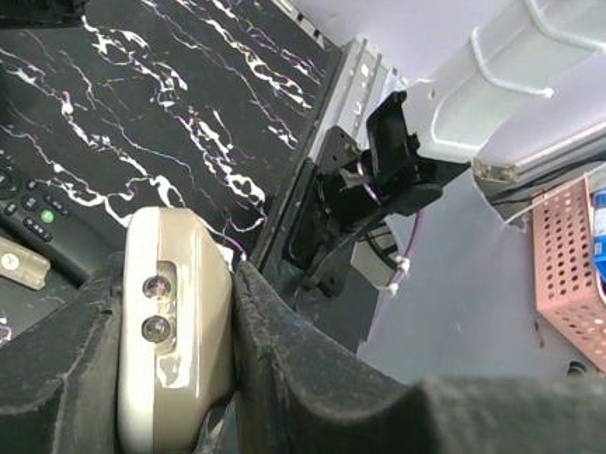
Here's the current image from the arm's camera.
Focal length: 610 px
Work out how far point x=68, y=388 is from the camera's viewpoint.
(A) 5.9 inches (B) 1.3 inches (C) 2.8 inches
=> C
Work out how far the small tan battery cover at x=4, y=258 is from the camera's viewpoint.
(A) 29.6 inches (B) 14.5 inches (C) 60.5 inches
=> B
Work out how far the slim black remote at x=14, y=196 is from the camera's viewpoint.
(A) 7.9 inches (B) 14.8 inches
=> B
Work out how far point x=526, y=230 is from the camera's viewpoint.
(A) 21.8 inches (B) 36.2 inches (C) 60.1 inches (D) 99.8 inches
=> B
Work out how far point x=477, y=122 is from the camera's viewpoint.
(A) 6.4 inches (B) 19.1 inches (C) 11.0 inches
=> B
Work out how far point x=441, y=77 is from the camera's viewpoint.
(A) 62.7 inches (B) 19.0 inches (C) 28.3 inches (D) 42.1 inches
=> B
